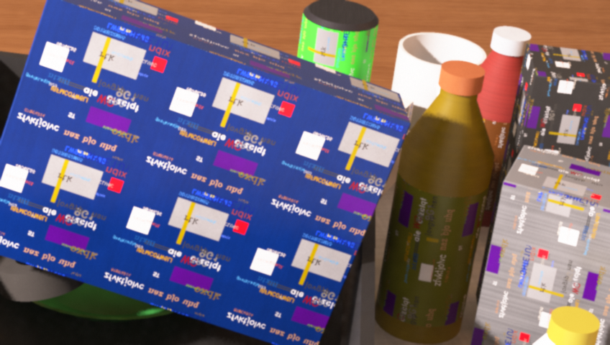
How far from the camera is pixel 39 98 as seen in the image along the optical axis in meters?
0.895

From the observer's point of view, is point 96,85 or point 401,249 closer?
point 96,85

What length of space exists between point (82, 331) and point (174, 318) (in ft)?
0.221

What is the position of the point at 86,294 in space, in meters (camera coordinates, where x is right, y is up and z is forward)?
(-0.155, -0.087, 1.082)

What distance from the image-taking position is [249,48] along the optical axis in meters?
0.933

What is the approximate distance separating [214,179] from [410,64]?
16.79 inches

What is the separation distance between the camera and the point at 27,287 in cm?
96.0

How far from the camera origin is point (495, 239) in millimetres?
966

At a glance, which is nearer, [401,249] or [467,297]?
[401,249]

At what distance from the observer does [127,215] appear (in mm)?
921

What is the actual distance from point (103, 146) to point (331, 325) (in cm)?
26.4

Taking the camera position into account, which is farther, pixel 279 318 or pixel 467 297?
pixel 467 297

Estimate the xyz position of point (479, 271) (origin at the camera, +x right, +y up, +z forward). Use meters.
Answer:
(0.137, -0.077, 1.192)

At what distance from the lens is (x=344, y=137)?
2.986ft

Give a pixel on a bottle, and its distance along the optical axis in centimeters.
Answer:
(436, 213), 104.1 centimeters

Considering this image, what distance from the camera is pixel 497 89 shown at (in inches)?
47.53

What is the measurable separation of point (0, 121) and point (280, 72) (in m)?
0.352

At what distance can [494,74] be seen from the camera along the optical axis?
120.9 cm
